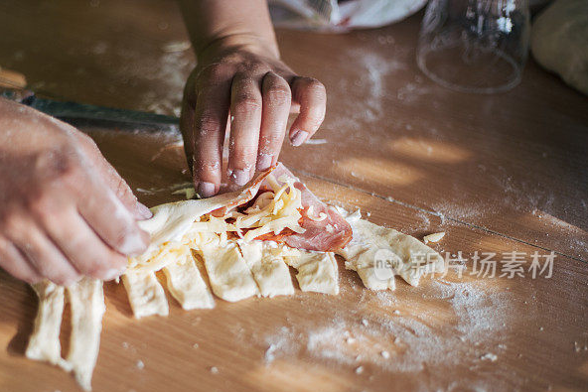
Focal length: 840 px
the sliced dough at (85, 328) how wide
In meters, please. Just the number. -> 0.020
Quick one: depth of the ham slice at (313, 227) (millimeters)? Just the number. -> 653
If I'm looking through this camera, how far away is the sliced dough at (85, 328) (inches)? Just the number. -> 23.3
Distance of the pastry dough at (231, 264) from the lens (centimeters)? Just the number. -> 63.8
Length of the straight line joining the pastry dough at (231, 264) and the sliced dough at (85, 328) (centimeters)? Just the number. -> 12.3
